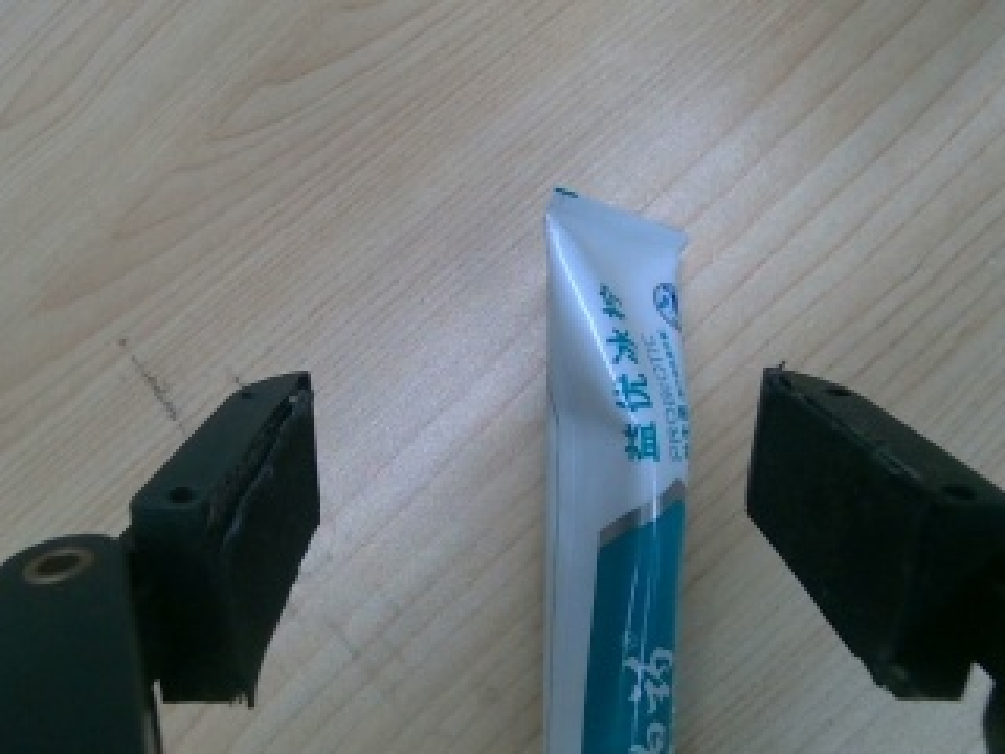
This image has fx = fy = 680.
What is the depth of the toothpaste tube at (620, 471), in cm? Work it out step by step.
Actual size ~ 3.0 cm
Opposite edges: (552, 471), (687, 472)
Size in the image = sqrt((687 - 552)**2 + (472 - 471)**2) = 135 px
Depth = focal length * actual size / size in the image = 680 * 3.0 / 135 = 15.1 cm
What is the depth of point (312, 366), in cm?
18.6
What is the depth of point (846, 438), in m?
0.080
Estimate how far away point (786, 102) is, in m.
0.172
